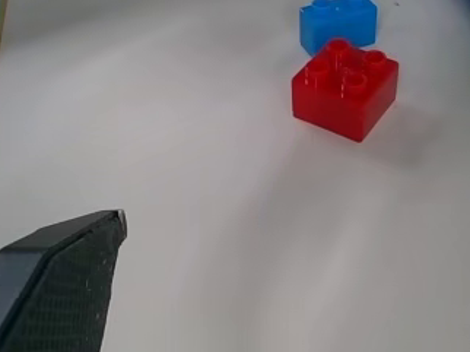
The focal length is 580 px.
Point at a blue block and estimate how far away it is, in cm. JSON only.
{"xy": [337, 21], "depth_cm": 24.5}
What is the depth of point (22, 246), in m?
0.075
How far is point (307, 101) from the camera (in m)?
0.226
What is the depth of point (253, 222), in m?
0.206
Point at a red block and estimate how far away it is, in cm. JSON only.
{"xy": [346, 91], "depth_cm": 21.2}
